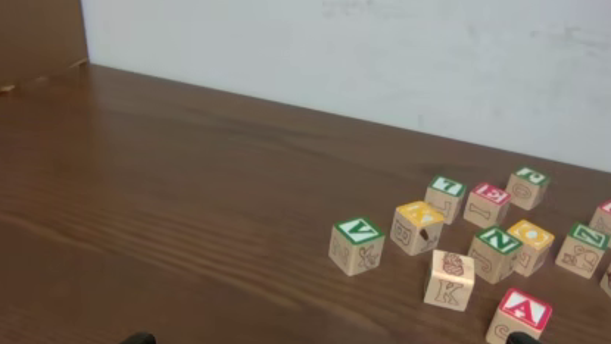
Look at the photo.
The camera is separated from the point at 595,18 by 50 cm.
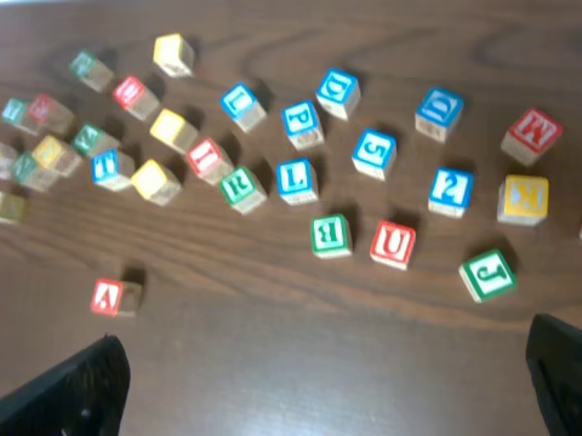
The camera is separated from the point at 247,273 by 38 cm.
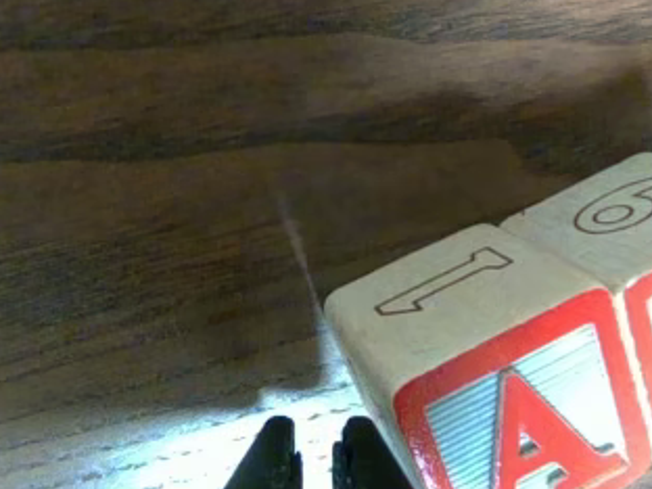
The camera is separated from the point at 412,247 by 11 cm.
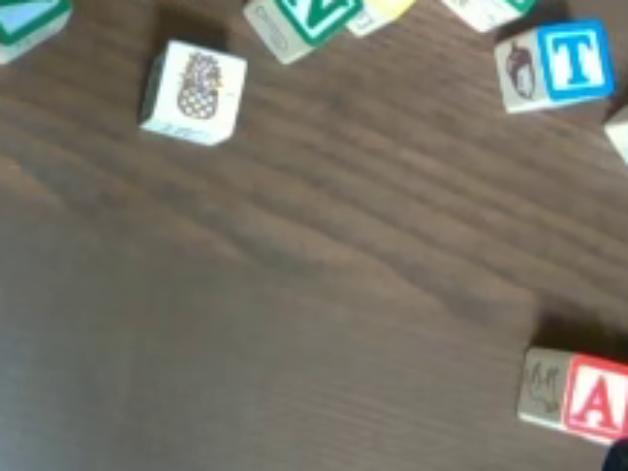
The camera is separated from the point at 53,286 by 35 cm.
